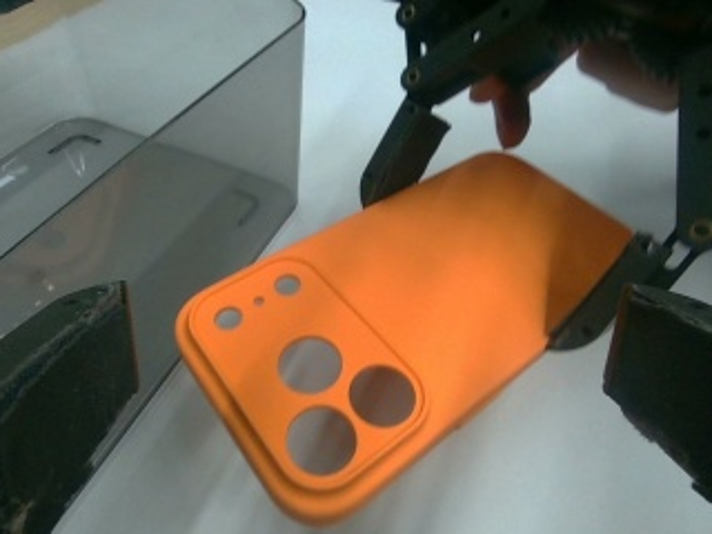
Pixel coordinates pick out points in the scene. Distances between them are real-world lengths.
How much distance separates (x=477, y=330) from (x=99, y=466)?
13.7 centimetres

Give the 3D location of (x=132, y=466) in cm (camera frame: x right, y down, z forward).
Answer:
(-7.9, 7.0, 16.5)

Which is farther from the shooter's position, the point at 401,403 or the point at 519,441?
the point at 519,441

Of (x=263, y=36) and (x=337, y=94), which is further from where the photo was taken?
(x=337, y=94)

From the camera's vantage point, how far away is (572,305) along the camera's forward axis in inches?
6.06

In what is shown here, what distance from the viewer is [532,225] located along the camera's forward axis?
0.582 feet

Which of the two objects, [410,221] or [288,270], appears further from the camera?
[410,221]

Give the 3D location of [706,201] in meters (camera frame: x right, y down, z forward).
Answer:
(0.086, -0.016, 0.124)

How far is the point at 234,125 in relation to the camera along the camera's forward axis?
0.17m

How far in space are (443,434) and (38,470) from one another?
0.10 m

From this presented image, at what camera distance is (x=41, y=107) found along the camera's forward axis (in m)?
0.29

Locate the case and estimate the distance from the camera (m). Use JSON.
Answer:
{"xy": [412, 290], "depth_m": 0.152}

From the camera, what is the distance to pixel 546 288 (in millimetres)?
158

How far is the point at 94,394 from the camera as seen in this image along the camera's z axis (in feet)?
0.23

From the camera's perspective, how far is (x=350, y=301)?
0.15 m

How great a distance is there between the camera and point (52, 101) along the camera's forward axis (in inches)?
11.26

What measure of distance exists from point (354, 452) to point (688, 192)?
0.348ft
